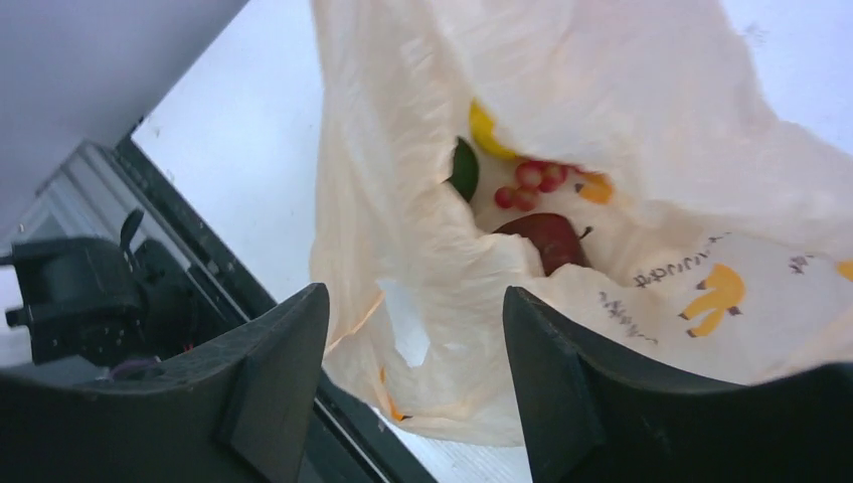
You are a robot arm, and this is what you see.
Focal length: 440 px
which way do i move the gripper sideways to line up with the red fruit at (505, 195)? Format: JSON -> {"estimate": "right"}
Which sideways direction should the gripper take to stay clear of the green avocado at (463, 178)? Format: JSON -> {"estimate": "left"}
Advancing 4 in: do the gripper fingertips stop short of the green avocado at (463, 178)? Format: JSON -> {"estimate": true}
